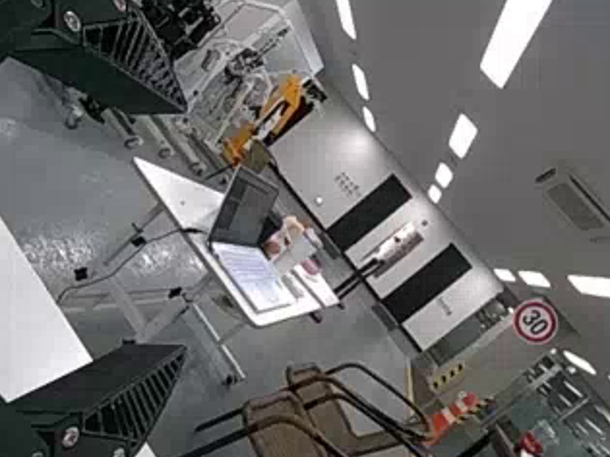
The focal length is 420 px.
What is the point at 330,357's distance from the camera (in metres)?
4.119

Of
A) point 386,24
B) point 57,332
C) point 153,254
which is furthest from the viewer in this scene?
point 386,24

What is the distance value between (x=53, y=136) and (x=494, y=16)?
307.8cm

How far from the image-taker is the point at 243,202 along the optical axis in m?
1.274

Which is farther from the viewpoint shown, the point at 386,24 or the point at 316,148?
the point at 316,148

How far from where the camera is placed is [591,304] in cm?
534.3

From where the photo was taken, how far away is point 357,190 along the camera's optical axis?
8945 mm

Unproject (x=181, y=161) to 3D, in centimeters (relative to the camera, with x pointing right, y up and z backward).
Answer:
(-123.3, 67.2, -433.5)

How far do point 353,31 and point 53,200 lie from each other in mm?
5084

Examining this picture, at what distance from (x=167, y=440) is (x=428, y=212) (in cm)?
823.0

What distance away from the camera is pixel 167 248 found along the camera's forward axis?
2847mm

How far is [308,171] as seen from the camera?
8.941 m

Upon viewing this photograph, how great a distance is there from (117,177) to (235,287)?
2.182 meters

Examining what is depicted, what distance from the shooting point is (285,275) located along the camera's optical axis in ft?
5.222

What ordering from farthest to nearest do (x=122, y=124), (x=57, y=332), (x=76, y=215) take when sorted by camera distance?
1. (x=122, y=124)
2. (x=76, y=215)
3. (x=57, y=332)

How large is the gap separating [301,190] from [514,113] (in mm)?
5667

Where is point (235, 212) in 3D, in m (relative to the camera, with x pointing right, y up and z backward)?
(-0.200, 0.048, -1.253)

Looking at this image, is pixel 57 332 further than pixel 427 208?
No

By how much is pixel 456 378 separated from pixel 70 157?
23.183 feet

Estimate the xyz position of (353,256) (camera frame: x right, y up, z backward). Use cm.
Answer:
(107.5, -61.5, -915.8)

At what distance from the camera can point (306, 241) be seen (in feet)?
5.301

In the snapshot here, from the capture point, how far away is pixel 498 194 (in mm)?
5546
